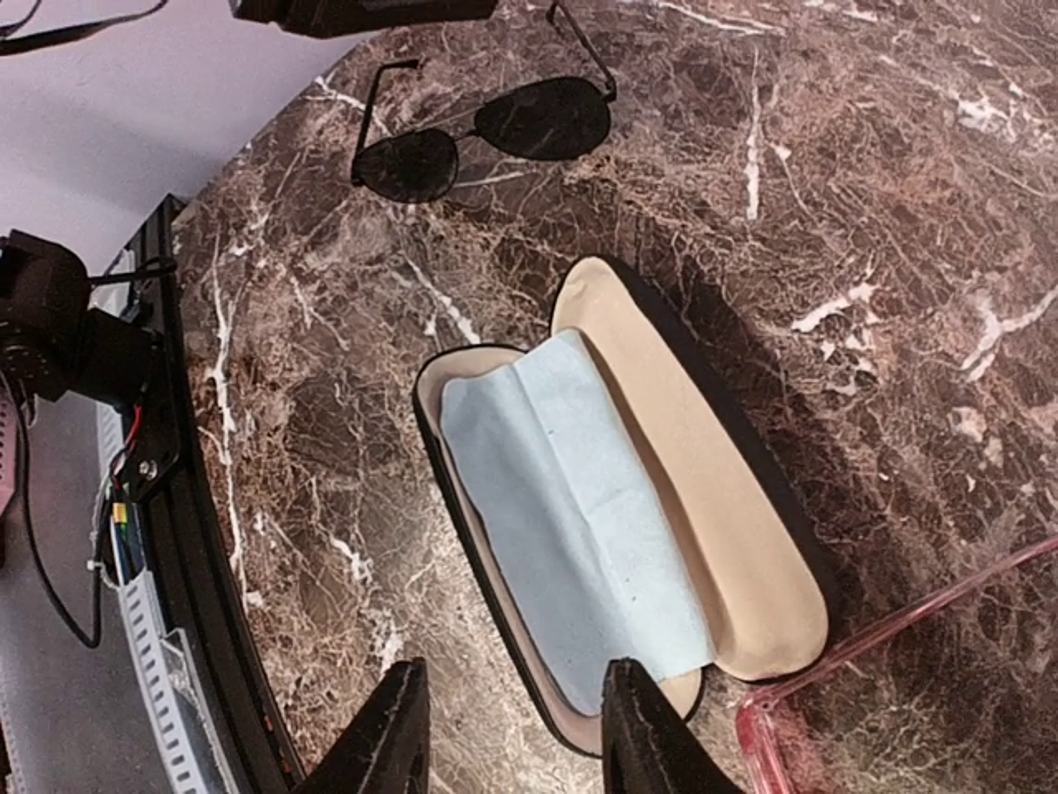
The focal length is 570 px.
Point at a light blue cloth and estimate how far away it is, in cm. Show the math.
Location: (552, 475)
Edge pixels: (496, 559), (653, 489)
Size in pixels = √((653 − 496)² + (559 − 489)²) = 172 px
Real size ≈ 5.9 cm
Depth = focal length × real size ÷ size in pixels = 570 × 5.9 ÷ 172 = 19.6 cm
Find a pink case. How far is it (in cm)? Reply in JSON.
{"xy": [938, 702], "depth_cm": 13.9}
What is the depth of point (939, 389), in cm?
17.1
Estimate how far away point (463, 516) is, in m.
0.180
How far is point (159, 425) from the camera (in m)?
0.336
